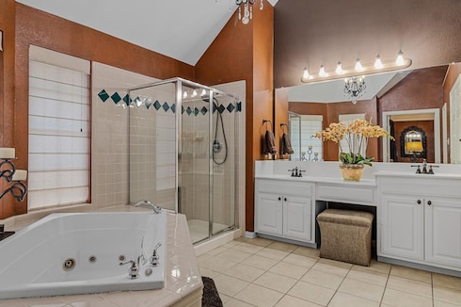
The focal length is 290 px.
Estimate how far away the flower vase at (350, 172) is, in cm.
312.9
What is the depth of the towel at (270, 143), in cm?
371.1
